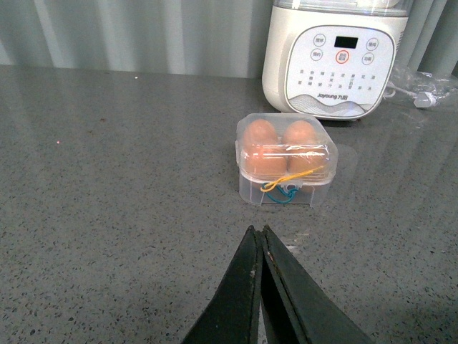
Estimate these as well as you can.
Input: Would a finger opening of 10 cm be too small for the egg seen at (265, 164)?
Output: no
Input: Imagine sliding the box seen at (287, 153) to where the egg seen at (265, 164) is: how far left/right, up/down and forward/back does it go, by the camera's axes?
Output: left by 2.2 cm, down by 1.1 cm and back by 0.2 cm
